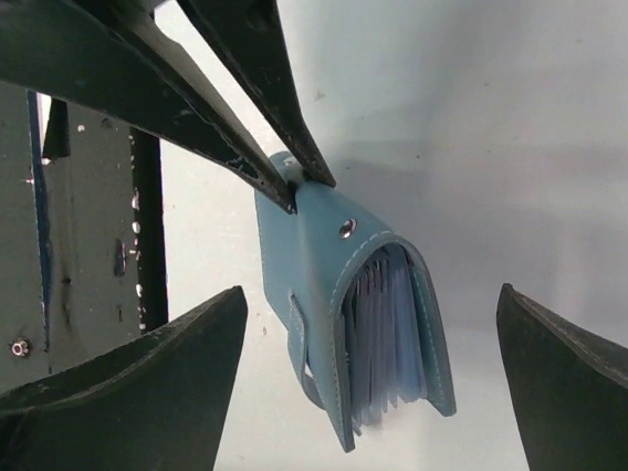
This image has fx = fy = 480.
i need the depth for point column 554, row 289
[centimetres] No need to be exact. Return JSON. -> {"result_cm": 20}
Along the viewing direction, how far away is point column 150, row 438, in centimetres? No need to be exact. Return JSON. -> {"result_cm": 9}
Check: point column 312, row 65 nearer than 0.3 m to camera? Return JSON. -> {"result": true}
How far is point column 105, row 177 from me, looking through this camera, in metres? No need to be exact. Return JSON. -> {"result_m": 0.27}
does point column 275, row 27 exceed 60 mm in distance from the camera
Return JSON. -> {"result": true}
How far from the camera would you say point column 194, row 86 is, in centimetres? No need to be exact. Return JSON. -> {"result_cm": 12}
